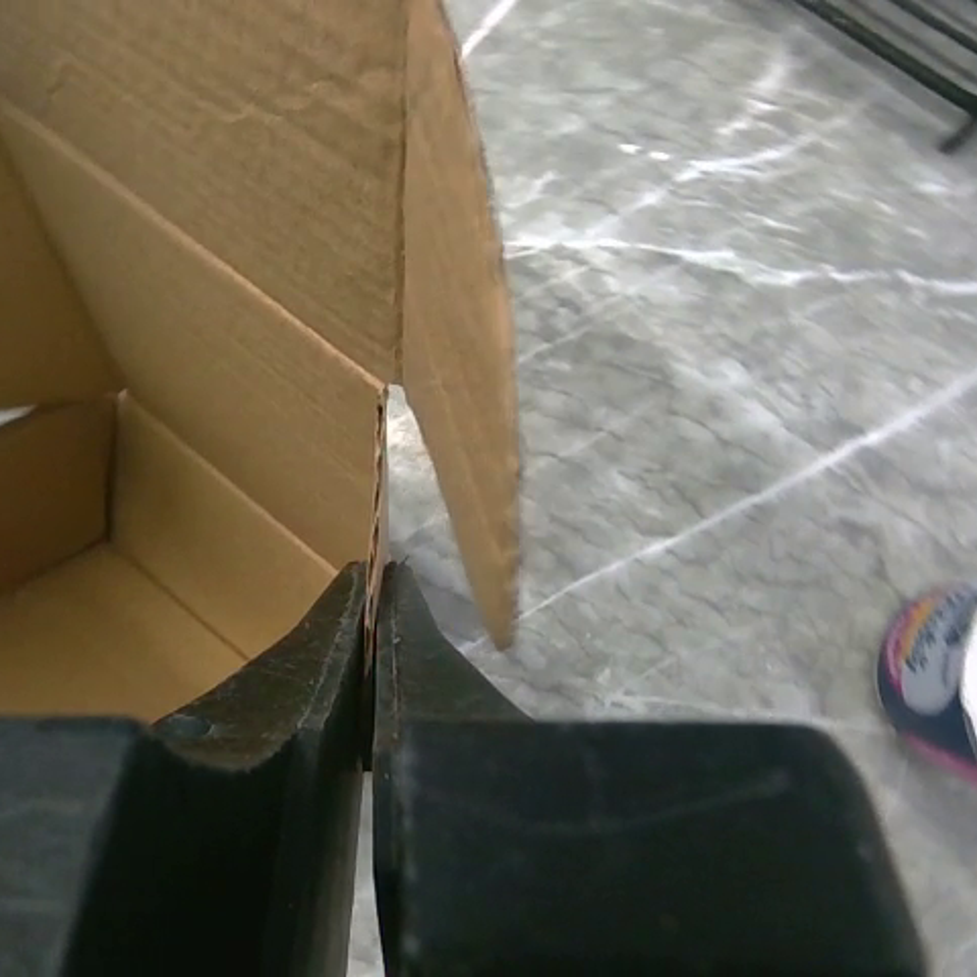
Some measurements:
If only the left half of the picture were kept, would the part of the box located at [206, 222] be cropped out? No.
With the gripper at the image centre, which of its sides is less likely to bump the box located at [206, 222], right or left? Right.
